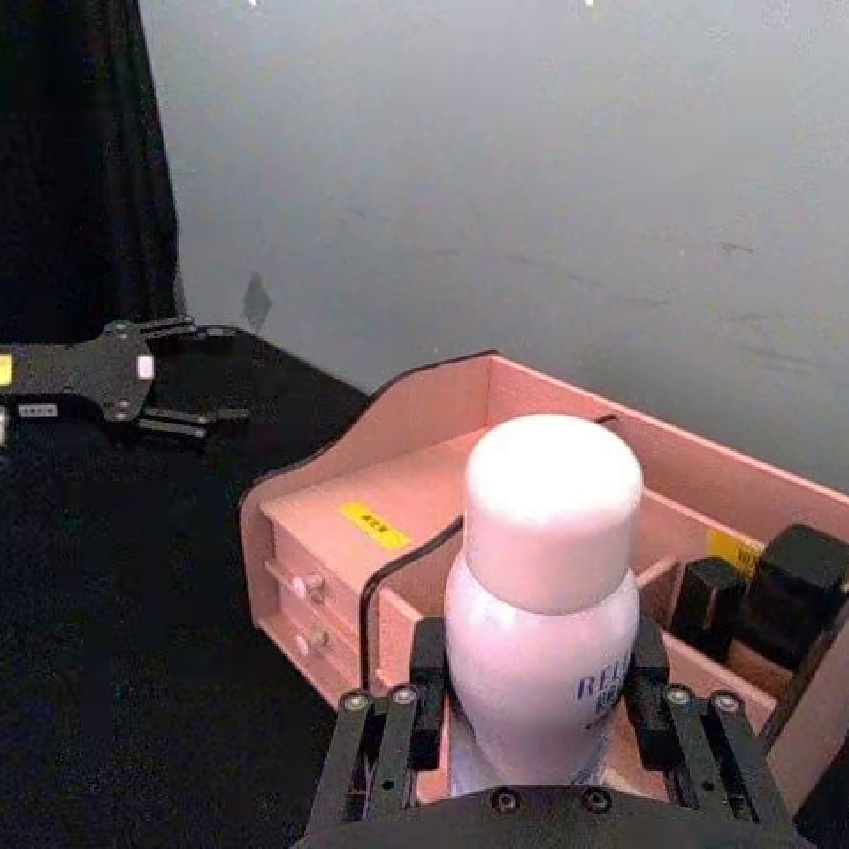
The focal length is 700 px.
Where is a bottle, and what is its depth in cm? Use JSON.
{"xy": [540, 593], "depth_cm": 12.6}
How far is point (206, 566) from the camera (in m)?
0.46
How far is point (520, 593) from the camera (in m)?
0.13
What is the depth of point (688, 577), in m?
0.29
